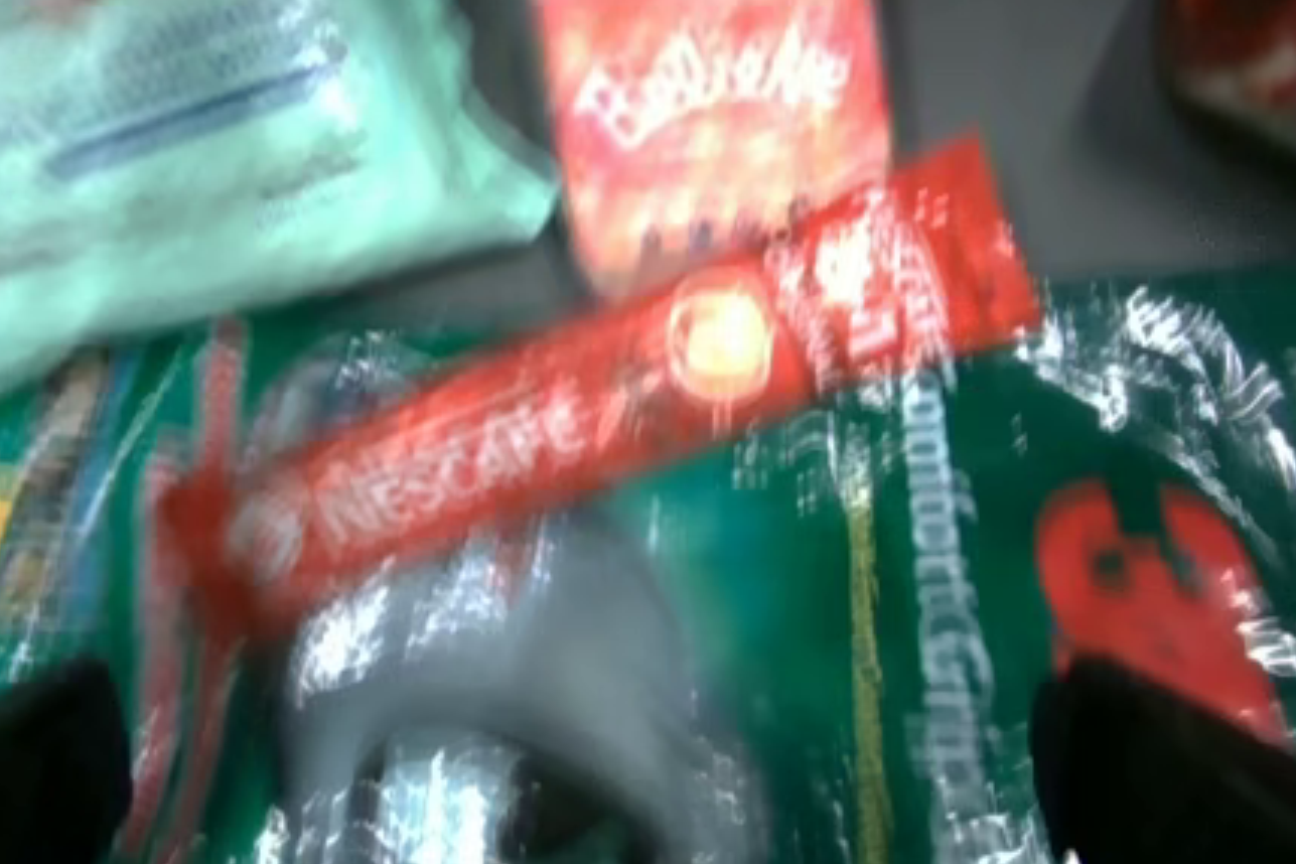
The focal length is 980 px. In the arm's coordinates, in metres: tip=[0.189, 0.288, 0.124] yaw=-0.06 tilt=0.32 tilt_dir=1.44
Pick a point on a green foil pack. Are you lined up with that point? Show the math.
Green foil pack: pixel (1137, 602)
Going straight down, the gripper lands at: (578, 498)
Error right in the picture ≈ 0.085 m
Error up in the picture ≈ -0.009 m
Picture right, in the arm's axes = (cos(yaw), sin(yaw)) = (cos(-0.06), sin(-0.06)) = (0.998, -0.060)
Picture up, in the arm's axes = (-sin(yaw), cos(yaw)) = (0.060, 0.998)
Move = error right * picture right + error up * picture up = 0.085 * (0.998, -0.060) + (-0.009) * (0.060, 0.998) = (0.084, -0.014) m
Goal = tip + move = (0.189, 0.288) + (0.084, -0.014) = (0.273, 0.274) m
Length of the move = sqrt(0.084^2 + (-0.014)^2) = 0.085 m
Lined up (within 0.02 m)? 0.085 >= 0.02, so no
